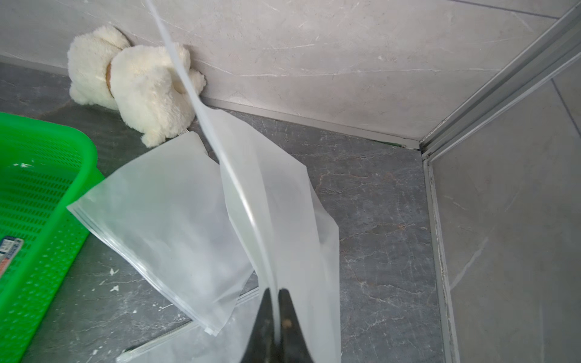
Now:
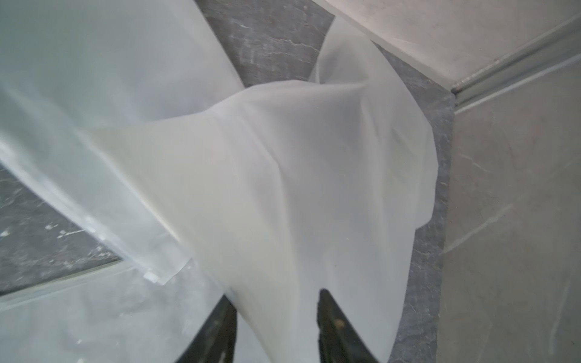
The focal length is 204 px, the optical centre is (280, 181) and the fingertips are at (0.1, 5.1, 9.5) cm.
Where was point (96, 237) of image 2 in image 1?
[179, 308]
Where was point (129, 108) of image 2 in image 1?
[191, 232]
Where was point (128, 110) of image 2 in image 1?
[191, 233]
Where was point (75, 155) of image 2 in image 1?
[170, 264]
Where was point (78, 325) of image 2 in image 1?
out of view
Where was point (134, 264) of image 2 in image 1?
[198, 323]
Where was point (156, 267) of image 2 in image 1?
[211, 323]
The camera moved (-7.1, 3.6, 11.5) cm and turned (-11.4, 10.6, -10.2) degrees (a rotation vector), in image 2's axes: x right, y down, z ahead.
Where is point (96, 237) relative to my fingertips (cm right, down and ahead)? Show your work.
In image 1: (179, 308)
Lens distortion: small, but non-square pixels can throw off triangulation
Depth by eye: about 15.8 cm
Right of the camera: about -14.3 cm
Down from the camera: about 4.1 cm
From the fingertips = (right, down, depth) - fingertips = (-14.3, 4.1, 15.8) - (0.1, 5.1, 9.5) = (-14.4, -1.0, 6.3) cm
Would the fingertips close on that exact spot? no
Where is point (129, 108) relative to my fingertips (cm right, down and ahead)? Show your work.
In image 1: (191, 232)
Lens distortion: small, but non-square pixels can throw off triangulation
Depth by eye: about 15.6 cm
Right of the camera: about -11.5 cm
Down from the camera: about -5.3 cm
From the fingertips = (right, down, depth) - fingertips = (-11.5, -5.3, 15.6) - (0.1, 5.1, 9.5) = (-11.6, -10.4, 6.1) cm
Would the fingertips close on that exact spot? no
